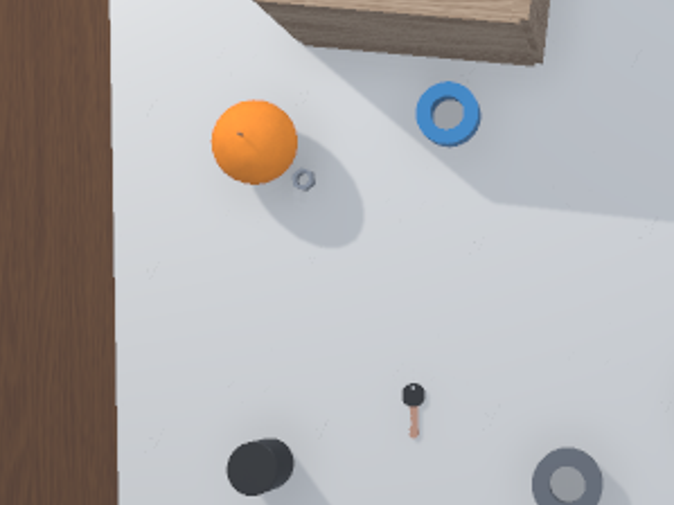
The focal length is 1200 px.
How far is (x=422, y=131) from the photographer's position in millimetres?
1113

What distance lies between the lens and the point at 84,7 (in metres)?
2.082

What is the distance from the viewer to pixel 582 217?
1.088m

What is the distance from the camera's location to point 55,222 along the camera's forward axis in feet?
6.756

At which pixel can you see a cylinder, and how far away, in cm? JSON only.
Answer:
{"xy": [260, 465], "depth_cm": 109.0}

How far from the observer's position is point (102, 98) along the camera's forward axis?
205.9cm
